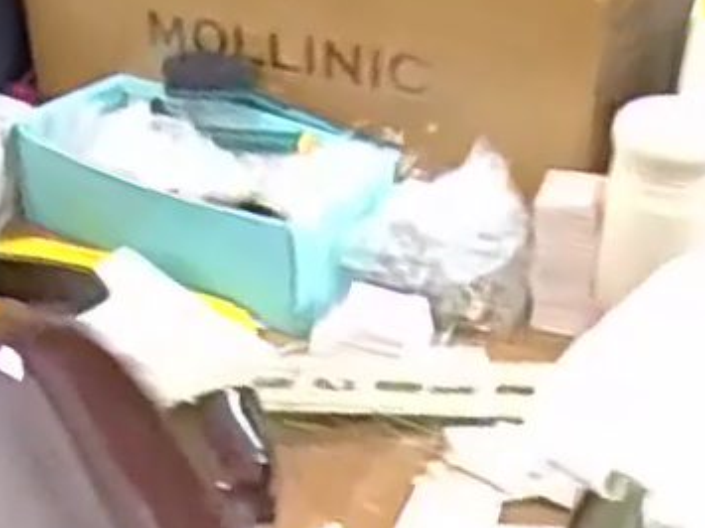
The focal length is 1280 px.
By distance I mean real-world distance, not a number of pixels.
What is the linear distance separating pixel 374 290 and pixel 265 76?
22.8 centimetres

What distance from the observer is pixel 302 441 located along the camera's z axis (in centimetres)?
79.3

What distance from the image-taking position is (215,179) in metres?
0.972

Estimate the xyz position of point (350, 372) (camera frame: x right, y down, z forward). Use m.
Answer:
(-0.002, 0.069, 0.818)

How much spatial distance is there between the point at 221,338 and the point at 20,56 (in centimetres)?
41.6

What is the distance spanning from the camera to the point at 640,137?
0.814m

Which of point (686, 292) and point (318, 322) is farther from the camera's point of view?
point (318, 322)

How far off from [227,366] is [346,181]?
19.2cm

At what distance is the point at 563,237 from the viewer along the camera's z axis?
877 mm

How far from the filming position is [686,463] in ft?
1.536

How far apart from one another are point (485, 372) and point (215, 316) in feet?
0.656

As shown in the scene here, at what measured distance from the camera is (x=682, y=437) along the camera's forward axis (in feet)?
1.555

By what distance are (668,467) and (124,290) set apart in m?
0.511

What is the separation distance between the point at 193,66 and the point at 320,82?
0.109 meters

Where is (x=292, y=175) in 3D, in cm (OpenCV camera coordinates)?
(-4.5, -6.6, 95.4)

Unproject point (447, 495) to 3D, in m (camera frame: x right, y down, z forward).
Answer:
(0.055, 0.136, 0.752)

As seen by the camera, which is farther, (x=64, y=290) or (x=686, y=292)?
(x=64, y=290)

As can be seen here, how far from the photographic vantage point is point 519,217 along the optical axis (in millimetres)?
895

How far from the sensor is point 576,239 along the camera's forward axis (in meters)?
0.872

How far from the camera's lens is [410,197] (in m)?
0.915
